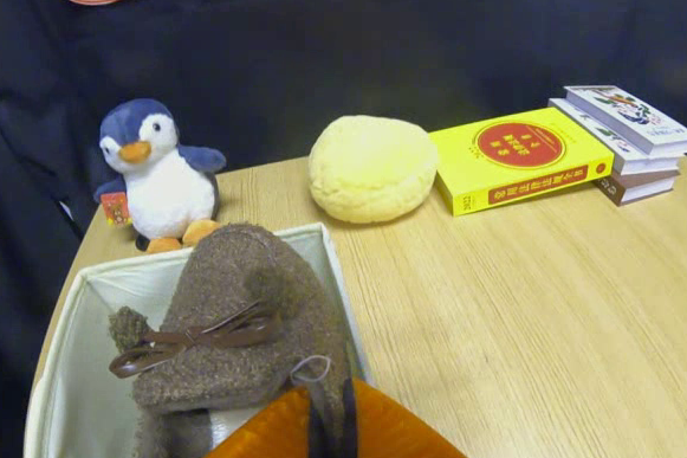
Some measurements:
object width the round yellow cushion at (x=374, y=159) - 15.7 cm
the round yellow cushion at (x=374, y=159) to the box at (x=79, y=419) dist - 40.7 cm
farther object (the round yellow cushion at (x=374, y=159) | the box at (x=79, y=419)) - the round yellow cushion
